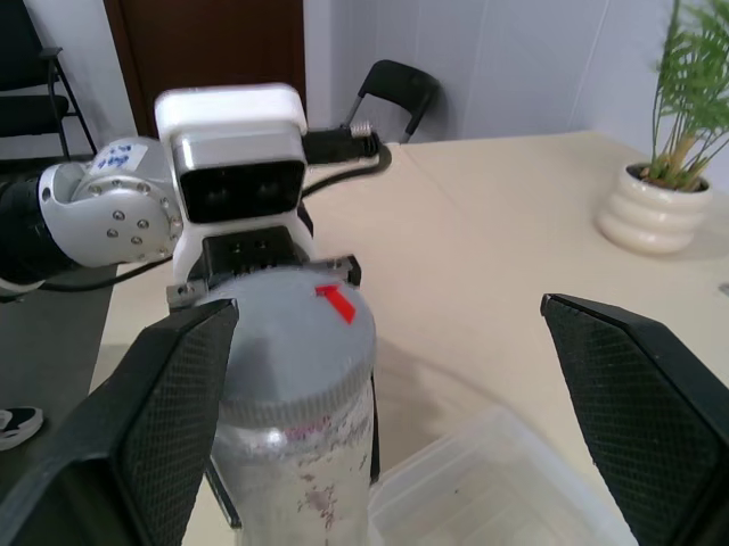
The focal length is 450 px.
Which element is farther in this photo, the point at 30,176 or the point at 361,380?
the point at 30,176

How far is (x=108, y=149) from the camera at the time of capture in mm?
237

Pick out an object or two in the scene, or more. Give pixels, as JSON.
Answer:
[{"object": "clear plastic box", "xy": [501, 484]}, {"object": "dark chair", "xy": [387, 92]}]

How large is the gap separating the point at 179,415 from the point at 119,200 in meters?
0.189

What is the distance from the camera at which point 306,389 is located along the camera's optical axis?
3.94 inches

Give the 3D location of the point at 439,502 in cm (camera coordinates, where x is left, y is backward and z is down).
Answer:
(-4.9, -26.0, 13.8)

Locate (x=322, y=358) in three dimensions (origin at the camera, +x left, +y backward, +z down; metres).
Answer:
(0.008, -0.106, 0.022)

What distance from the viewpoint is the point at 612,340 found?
78 mm

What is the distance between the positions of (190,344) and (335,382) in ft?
0.124

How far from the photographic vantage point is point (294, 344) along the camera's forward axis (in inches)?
4.33

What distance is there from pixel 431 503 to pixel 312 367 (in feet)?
0.657

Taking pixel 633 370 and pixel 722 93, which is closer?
pixel 633 370

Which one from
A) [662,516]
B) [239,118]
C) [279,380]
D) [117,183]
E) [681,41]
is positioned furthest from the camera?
[681,41]

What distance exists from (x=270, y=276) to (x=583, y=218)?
1.717ft

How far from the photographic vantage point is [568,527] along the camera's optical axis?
9.91 inches

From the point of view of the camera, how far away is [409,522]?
0.250 m

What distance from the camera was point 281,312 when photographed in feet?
0.390

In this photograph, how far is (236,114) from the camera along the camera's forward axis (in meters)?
0.141
